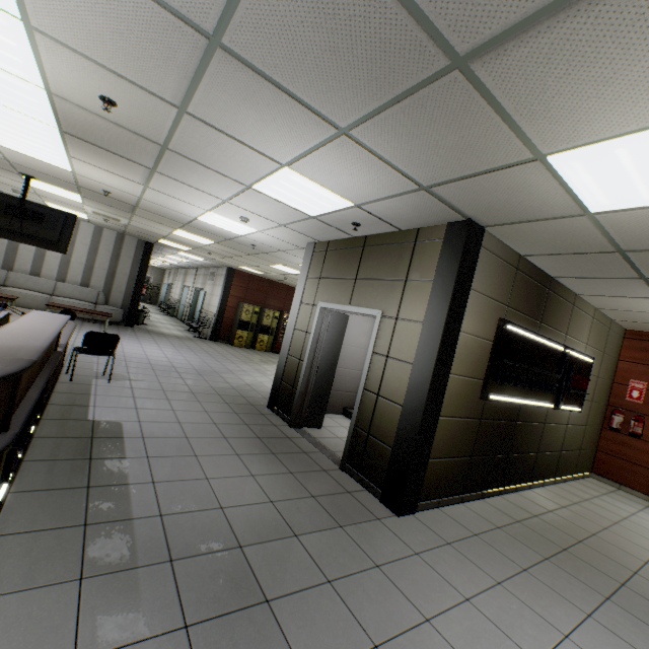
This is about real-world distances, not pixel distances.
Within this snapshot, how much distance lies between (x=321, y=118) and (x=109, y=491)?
3.48 m

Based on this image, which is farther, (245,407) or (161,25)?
(245,407)

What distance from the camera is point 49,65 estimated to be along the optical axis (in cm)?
259

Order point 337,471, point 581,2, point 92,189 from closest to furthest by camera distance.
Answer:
1. point 581,2
2. point 337,471
3. point 92,189

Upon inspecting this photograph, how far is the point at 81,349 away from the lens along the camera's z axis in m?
5.12

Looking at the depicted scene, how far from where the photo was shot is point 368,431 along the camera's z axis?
4.10m

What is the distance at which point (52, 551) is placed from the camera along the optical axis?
2057 mm

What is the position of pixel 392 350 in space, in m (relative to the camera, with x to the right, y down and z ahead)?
(0.85, 0.32, 4.04)

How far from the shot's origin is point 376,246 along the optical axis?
15.4ft

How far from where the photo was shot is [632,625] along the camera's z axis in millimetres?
2691

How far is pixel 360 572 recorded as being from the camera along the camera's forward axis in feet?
8.30

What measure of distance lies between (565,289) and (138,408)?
22.1 feet

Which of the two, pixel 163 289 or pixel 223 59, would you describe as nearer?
pixel 223 59

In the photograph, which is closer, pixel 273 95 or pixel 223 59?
pixel 223 59

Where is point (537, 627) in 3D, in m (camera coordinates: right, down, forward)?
(1.59, 2.26, 2.42)

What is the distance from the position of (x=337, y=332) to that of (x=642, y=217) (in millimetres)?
3991

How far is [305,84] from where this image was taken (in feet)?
6.91

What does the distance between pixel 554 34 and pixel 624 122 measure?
2.48 ft

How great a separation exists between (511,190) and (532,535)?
3.85m

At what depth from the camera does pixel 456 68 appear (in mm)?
1729

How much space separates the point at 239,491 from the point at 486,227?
12.5 feet

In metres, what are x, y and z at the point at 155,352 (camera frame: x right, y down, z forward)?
(-4.59, 0.76, 8.83)

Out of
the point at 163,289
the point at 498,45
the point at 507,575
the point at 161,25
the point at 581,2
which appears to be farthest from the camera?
the point at 163,289
